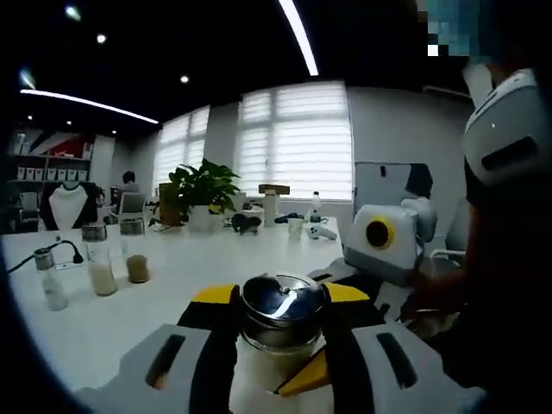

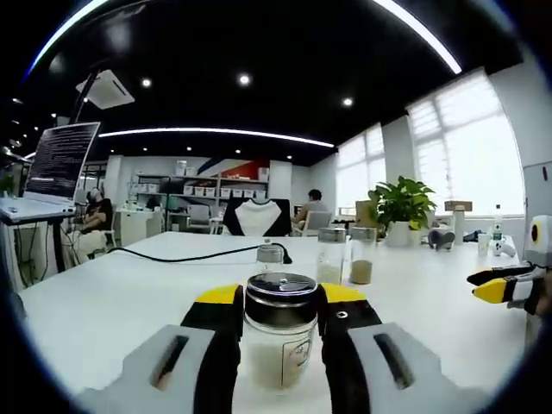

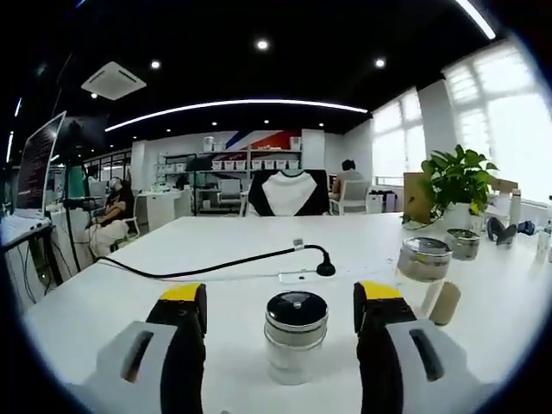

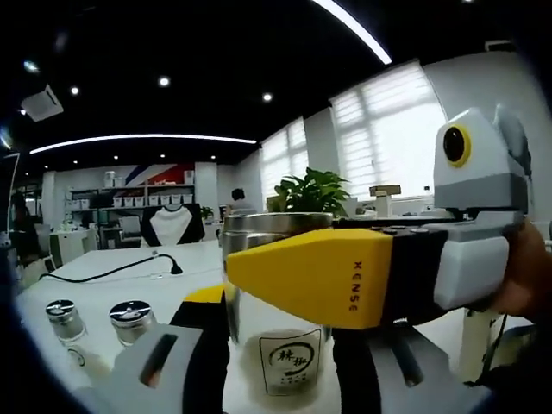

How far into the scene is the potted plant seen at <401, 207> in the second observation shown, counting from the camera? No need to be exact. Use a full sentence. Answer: Looking through the camera, the potted plant seen at <401, 207> in the second observation shown is about 73 centimeters away.
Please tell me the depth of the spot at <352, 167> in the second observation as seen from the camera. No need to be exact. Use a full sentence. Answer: The picture puts the spot at <352, 167> in the second observation at a depth of 374 centimeters.
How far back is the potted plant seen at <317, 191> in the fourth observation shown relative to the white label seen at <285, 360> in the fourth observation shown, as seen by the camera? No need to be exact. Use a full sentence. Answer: With the white label seen at <285, 360> in the fourth observation shown set to zero depth, the potted plant seen at <317, 191> in the fourth observation shown sits at 75 centimeters.
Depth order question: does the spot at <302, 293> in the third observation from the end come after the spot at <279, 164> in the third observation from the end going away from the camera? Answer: Nope.
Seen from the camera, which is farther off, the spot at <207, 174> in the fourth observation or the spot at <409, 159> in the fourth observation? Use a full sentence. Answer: In terms of distance to the camera, between the spot at <207, 174> in the fourth observation and the spot at <409, 159> in the fourth observation the larger belongs to the spot at <207, 174> in the fourth observation.
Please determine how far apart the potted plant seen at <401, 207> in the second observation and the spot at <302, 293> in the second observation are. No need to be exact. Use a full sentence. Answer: distance from the potted plant seen at <401, 207> in the second observation to the spot at <302, 293> in the second observation is roughly 86 centimeters
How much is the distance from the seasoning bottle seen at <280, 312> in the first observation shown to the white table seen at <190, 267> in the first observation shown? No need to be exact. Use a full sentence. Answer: The distance from the seasoning bottle seen at <280, 312> in the first observation shown to the white table seen at <190, 267> in the first observation shown is 39 centimeters.
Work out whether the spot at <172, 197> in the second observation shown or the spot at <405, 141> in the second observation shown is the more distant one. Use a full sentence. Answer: Between the spot at <405, 141> in the second observation shown and the spot at <172, 197> in the second observation shown, the one that lies farther from the camera is the spot at <172, 197> in the second observation shown.
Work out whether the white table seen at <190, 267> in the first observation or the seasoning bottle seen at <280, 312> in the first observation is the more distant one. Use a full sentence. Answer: Comparing the white table seen at <190, 267> in the first observation with the seasoning bottle seen at <280, 312> in the first observation, the object at greater depth is the white table.
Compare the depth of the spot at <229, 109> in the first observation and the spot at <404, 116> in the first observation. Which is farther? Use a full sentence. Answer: Out of the spot at <229, 109> in the first observation and the spot at <404, 116> in the first observation, the one further from the camera is the spot at <229, 109> in the first observation.
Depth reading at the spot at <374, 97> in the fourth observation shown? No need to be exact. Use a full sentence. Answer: The picture puts the spot at <374, 97> in the fourth observation shown at a depth of 195 centimeters.
